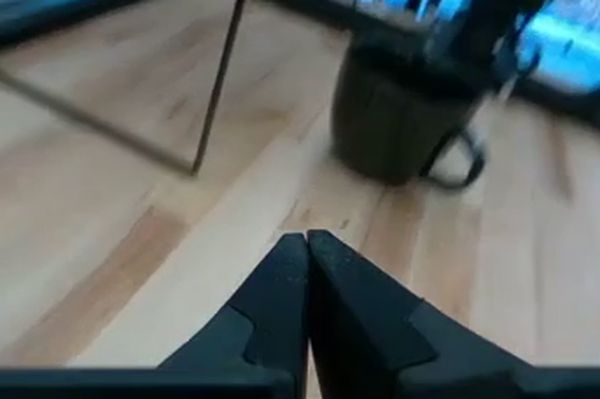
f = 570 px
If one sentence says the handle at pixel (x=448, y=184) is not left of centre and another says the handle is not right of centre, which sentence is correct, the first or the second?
the first
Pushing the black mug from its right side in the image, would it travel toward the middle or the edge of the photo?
the middle
